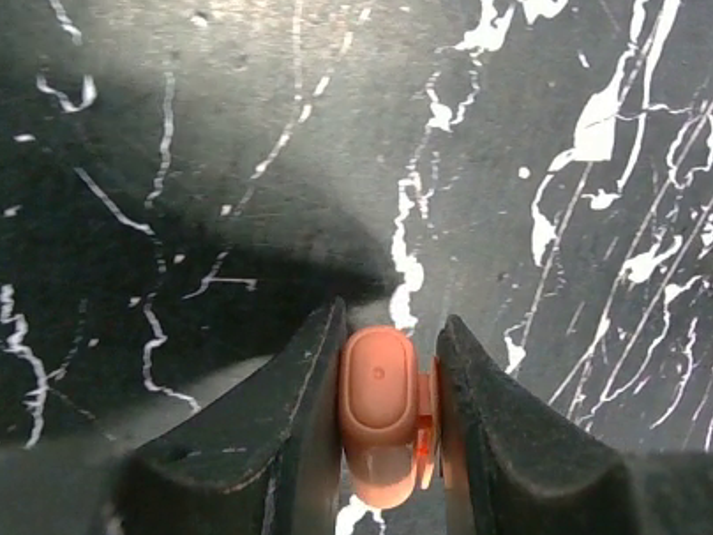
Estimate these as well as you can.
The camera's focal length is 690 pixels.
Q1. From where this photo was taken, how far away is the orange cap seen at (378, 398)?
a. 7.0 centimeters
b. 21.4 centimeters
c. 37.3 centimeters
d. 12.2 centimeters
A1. d

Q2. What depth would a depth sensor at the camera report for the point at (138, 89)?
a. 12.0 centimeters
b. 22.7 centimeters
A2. a

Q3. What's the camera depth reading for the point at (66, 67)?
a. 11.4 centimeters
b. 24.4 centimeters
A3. a

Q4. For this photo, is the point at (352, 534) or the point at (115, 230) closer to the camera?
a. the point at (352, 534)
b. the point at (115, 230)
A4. b

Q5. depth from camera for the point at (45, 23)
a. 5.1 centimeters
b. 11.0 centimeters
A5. b

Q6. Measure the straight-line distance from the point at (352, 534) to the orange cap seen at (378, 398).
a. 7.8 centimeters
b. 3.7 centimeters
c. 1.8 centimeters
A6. a

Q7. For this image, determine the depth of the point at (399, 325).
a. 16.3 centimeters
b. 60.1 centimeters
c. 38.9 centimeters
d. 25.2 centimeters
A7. a

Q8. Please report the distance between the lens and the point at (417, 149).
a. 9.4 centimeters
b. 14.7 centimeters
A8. b

